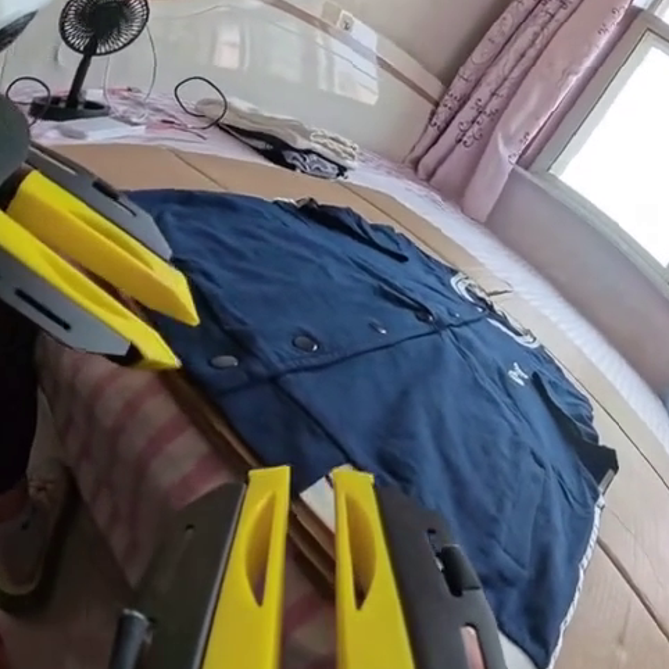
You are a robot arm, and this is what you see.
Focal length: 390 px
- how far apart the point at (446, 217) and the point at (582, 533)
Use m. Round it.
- Just about 1.61 m.
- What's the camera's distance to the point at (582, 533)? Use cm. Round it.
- The point at (582, 533) sits about 32 cm away.
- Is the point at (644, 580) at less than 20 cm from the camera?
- no
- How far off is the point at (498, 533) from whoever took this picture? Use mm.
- The camera is 264 mm from the point at (498, 533).
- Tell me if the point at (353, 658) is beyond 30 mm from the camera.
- yes
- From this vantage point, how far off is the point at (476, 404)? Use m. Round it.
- About 0.41 m from the camera.
